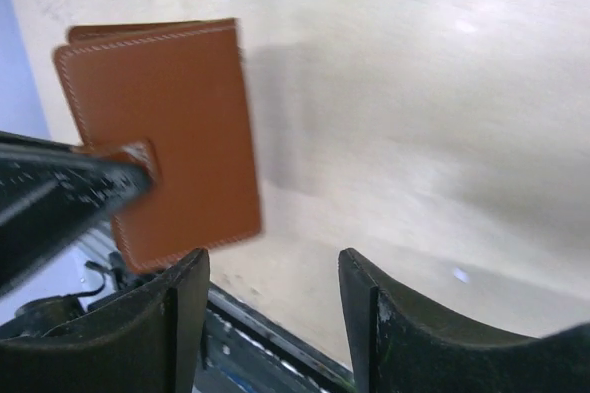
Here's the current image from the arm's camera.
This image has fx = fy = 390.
Query: Is the brown leather card holder near column 155, row 90 further left than the gripper is?
[A] Yes [B] No
Result: A
Query: Report the distance the brown leather card holder near column 155, row 90 lies ahead of the fingertips along the gripper's heading.
[A] 6 centimeters [B] 10 centimeters [C] 4 centimeters
Result: A
